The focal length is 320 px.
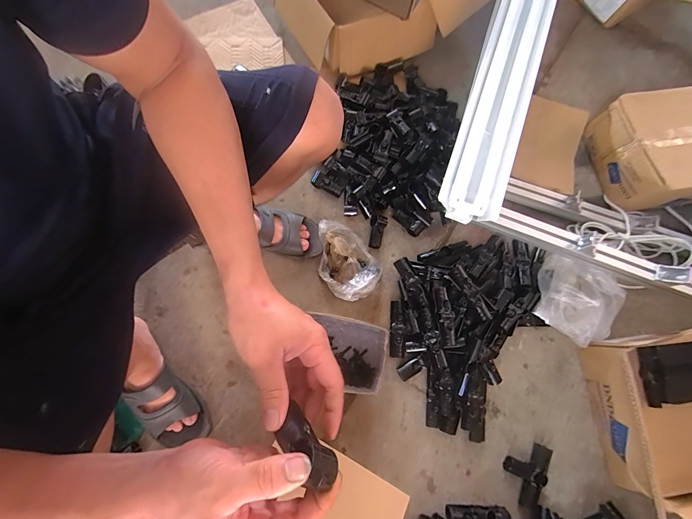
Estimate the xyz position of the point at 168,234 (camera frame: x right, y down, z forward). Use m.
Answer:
(-0.246, -0.035, 0.442)

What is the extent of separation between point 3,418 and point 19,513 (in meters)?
0.172

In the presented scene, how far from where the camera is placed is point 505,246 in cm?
82.4

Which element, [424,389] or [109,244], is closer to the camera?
[109,244]

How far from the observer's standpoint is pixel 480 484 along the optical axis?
70.7 cm

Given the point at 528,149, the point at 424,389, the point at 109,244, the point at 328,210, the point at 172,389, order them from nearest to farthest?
the point at 109,244, the point at 172,389, the point at 424,389, the point at 328,210, the point at 528,149

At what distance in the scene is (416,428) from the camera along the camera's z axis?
0.723 meters

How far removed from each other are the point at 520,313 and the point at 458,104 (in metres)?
0.601

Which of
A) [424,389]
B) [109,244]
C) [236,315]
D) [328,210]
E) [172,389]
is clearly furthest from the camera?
[328,210]

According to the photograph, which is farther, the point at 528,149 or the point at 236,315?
the point at 528,149

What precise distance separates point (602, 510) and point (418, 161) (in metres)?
0.913

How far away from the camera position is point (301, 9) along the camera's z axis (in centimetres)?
92.4

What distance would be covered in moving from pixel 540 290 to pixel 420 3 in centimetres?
79.7

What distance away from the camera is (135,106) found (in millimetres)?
406

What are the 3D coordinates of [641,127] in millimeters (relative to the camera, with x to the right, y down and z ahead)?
(786, -352, 852)

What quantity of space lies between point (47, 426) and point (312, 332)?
33.1 cm

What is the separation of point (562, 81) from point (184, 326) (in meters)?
1.320

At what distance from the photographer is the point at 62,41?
0.252 metres

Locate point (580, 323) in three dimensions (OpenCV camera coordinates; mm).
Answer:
(537, 145, 734)

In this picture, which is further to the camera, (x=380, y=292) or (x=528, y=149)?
(x=528, y=149)

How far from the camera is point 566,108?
95.9 centimetres

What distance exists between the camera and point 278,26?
3.153ft

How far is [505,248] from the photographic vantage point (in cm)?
82.8
